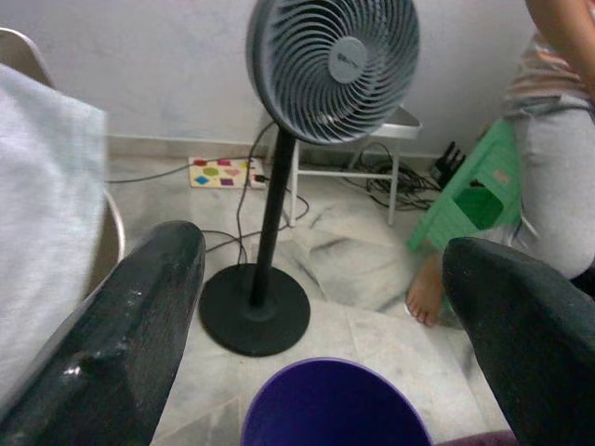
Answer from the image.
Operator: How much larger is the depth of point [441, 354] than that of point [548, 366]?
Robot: Point [441, 354] is more remote from the camera than point [548, 366] by 937 millimeters.
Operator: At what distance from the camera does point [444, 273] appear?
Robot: In camera coordinates, point [444, 273] has a depth of 103 millimeters.
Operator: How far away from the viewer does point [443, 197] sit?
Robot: Point [443, 197] is at a depth of 1180 millimeters.
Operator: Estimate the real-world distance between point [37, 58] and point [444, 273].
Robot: As the crow flies, point [37, 58] to point [444, 273] is 328 millimeters.
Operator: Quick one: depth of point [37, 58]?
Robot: From the lens, point [37, 58] is about 284 millimeters away.
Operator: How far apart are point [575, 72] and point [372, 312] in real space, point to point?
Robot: The estimated distance from point [372, 312] to point [575, 72] is 730 millimeters.
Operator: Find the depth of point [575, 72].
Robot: Looking through the camera, point [575, 72] is about 794 millimeters away.
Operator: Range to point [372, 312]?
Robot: Seen from the camera, point [372, 312] lies at a depth of 1054 millimeters.
